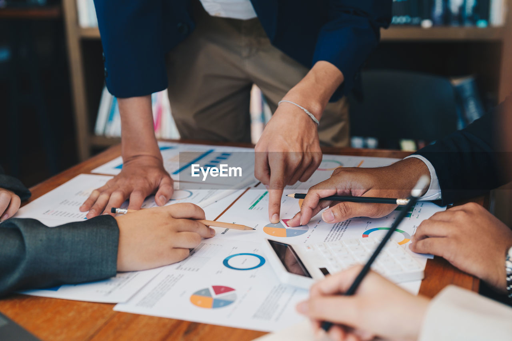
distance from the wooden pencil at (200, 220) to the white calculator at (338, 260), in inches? Approx. 7.1 inches
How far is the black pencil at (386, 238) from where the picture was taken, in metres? Approx. 0.634 metres
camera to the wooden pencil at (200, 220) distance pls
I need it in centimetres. Approx. 80.6 centimetres
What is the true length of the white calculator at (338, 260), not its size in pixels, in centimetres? Approx. 16.8 centimetres
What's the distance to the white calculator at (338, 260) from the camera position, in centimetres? Approx. 72.5 centimetres
